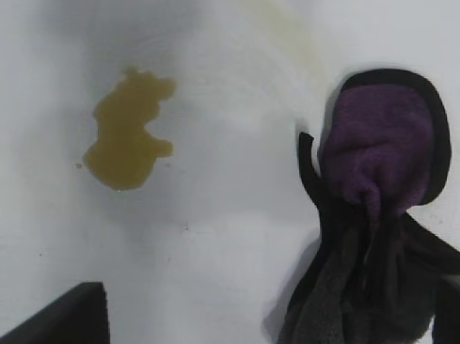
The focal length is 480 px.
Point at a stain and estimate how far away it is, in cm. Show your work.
Location: (121, 159)
Endpoints: (120, 190), (146, 71)
Span in pixels = √((146 − 120)² + (190 − 71)²) = 122 px
Actual span ≈ 7.3 cm
Depth = focal length × actual span ÷ span in pixels = 480 × 7.3 ÷ 122 = 28.7 cm
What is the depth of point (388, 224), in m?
0.244
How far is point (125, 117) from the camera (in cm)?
29.3
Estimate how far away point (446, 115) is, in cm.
25.0
